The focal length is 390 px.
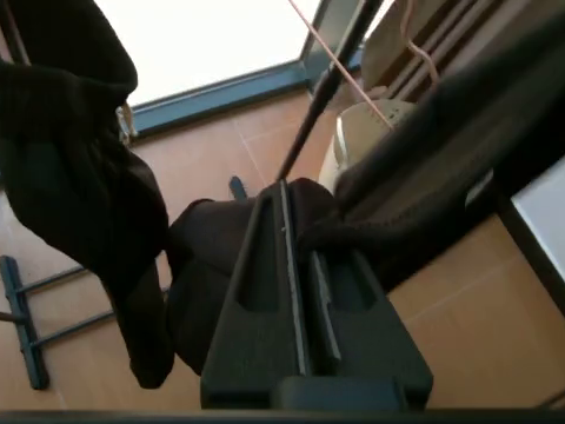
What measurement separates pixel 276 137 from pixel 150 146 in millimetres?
459

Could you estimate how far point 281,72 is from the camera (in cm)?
150.3

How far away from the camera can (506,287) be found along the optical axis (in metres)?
1.380

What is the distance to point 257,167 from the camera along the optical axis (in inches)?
54.03

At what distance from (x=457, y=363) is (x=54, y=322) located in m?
1.257

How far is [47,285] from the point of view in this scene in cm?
110.7

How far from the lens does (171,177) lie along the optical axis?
4.272 ft

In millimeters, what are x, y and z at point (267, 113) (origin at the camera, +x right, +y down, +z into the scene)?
(-57, -383, 1467)

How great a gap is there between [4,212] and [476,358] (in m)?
1.597

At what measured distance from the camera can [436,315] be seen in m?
1.308

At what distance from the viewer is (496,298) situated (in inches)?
53.58

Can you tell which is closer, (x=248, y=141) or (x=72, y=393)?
(x=72, y=393)

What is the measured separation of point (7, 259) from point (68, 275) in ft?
0.588

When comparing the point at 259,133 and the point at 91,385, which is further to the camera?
the point at 259,133

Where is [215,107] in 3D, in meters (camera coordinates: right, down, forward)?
(-0.246, -0.390, 1.399)

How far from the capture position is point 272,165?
4.566ft

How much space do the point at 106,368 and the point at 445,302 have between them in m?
1.100

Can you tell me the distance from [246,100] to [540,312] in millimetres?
1304

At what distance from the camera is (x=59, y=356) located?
104.7 cm

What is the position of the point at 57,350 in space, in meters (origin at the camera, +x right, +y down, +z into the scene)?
(-0.641, 0.393, 1.051)
